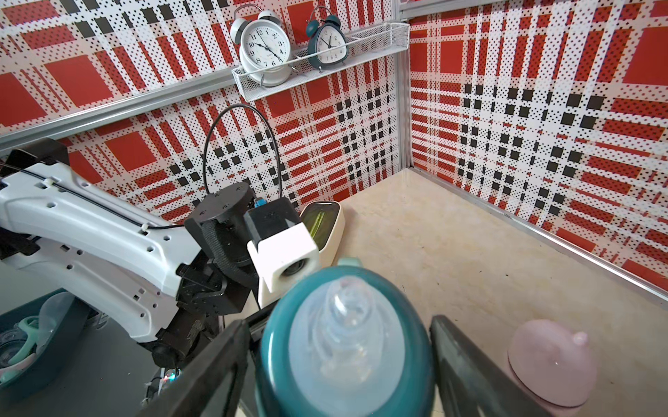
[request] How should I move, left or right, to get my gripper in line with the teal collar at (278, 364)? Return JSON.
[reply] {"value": "left"}
